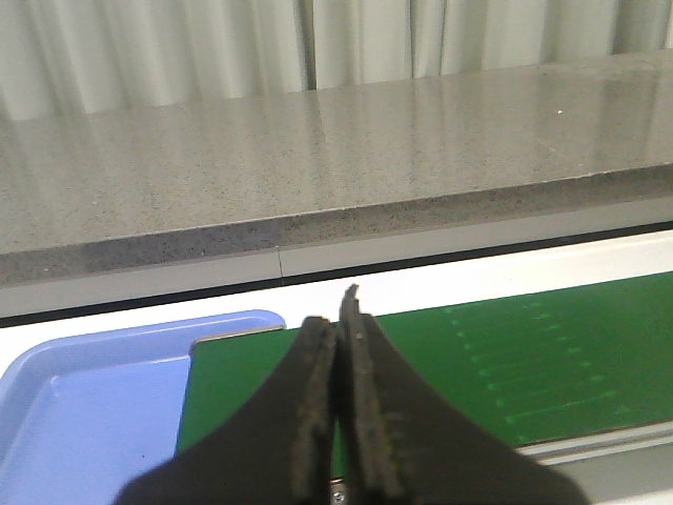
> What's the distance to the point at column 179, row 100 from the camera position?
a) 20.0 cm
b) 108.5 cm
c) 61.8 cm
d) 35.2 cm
b
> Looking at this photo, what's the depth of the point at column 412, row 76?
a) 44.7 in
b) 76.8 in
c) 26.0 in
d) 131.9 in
a
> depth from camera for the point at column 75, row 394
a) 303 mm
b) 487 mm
b
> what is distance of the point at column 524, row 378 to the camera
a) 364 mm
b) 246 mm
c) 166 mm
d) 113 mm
a
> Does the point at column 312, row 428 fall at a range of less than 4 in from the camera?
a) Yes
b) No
a
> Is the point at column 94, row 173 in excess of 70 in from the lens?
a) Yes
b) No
b
